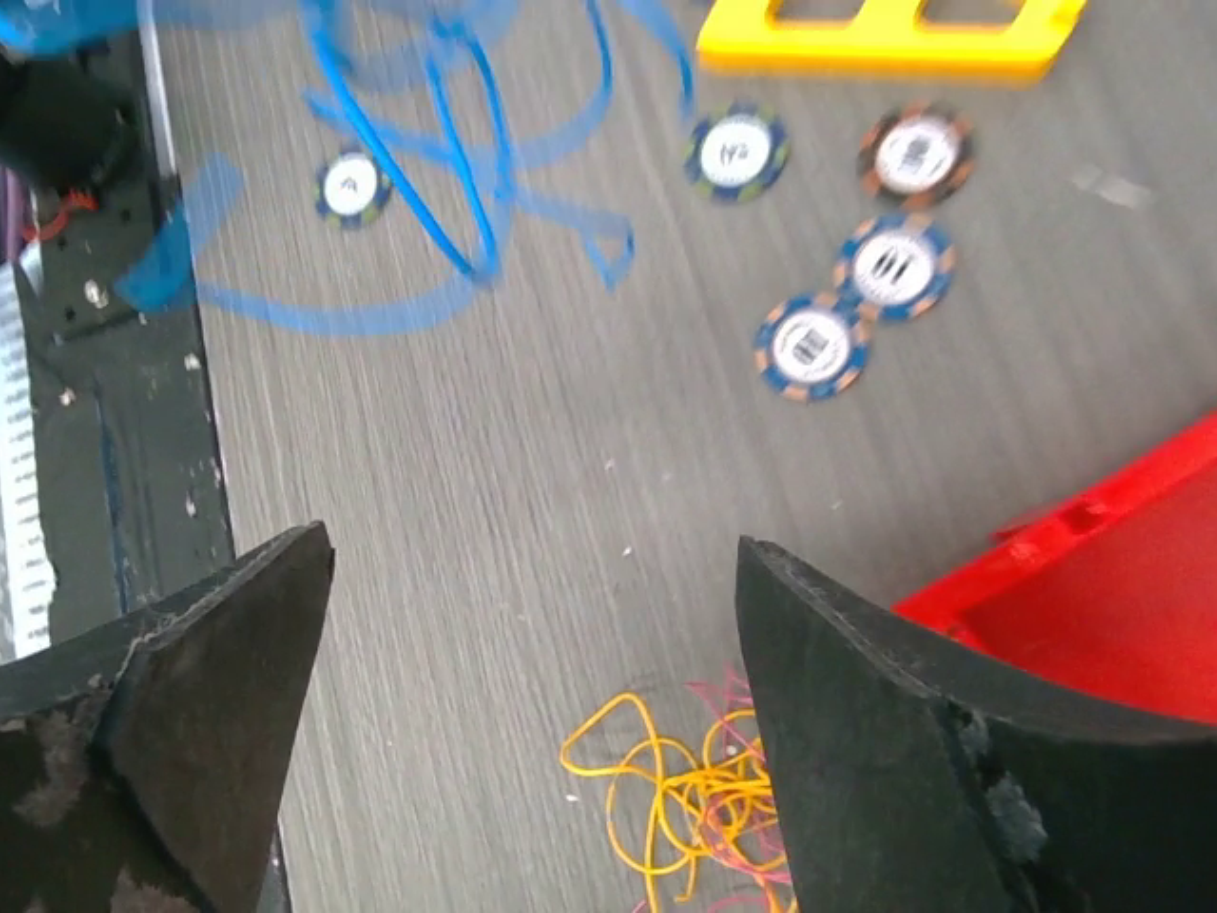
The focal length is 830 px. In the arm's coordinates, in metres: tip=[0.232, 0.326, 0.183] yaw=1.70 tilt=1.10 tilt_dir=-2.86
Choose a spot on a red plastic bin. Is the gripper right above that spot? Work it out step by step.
Red plastic bin: at (1159, 598)
Spot straight below the gripper: (663, 588)
Gap right in the picture ~ 0.162 m
Gap up in the picture ~ -0.004 m
Picture right, in the arm's axes = (cos(yaw), sin(yaw)) = (cos(1.70), sin(1.70)) = (-0.129, 0.992)
Picture up, in the arm's axes = (-sin(yaw), cos(yaw)) = (-0.992, -0.129)
Move = gap right * picture right + gap up * picture up = 0.162 * (-0.129, 0.992) + (-0.004) * (-0.992, -0.129) = (-0.017, 0.161) m
Target = tip + move = (0.232, 0.326) + (-0.017, 0.161) = (0.215, 0.487) m
Length of the move = sqrt((-0.017)**2 + 0.161**2) = 0.162 m
Lined up (within 0.02 m)? 0.162 >= 0.02, so no
